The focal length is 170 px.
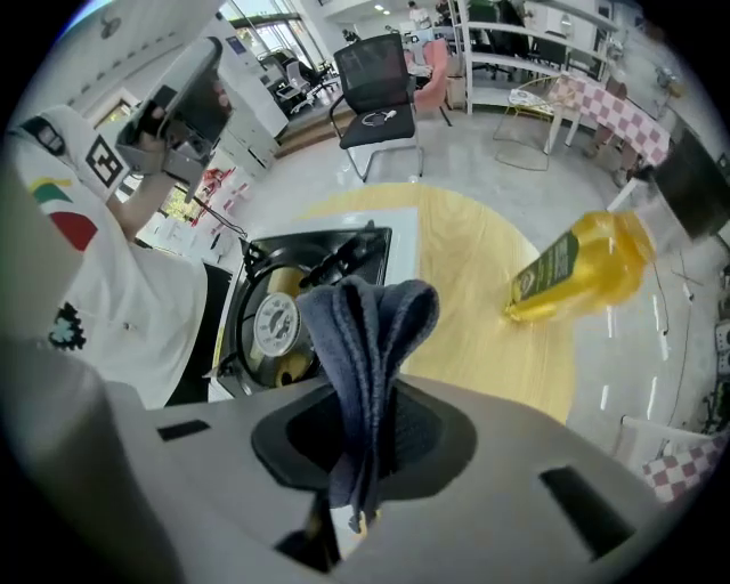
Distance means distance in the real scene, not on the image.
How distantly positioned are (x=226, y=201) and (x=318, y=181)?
5.598 ft

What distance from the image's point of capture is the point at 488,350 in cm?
16.0

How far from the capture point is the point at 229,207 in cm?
209.0

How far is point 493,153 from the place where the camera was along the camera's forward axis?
39.42 inches

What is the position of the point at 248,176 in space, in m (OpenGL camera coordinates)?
(-1.842, 1.735, -2.092)

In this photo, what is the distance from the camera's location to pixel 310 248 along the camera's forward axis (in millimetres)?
172

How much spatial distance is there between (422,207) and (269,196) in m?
2.33

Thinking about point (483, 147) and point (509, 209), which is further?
point (483, 147)

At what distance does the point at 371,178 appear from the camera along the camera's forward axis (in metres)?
1.32

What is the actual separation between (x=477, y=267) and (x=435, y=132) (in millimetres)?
1912

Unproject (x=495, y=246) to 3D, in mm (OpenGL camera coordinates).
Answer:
(165, 52, -187)

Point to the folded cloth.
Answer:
(366, 331)

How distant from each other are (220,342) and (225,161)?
320.4 cm

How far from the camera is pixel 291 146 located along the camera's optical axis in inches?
81.04

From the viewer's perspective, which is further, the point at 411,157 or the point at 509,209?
the point at 411,157

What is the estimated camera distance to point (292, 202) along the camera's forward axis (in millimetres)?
1621

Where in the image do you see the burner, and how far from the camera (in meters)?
(275,324), 0.171 meters

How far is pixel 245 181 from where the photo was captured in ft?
6.89

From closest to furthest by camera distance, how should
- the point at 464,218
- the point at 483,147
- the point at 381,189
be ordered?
1. the point at 464,218
2. the point at 381,189
3. the point at 483,147

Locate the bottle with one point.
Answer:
[581, 274]
